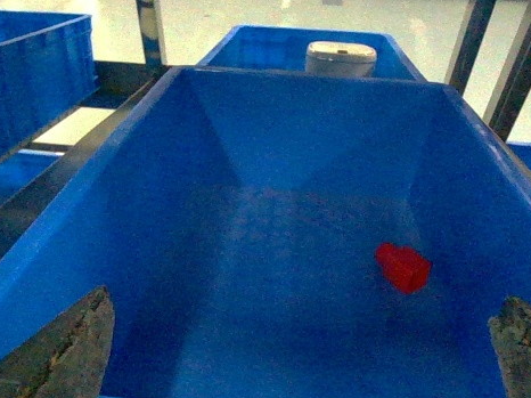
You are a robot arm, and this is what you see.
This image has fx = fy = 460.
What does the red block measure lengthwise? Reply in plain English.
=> 6 centimetres end to end.
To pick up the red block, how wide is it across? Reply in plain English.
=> Close to 5 centimetres.
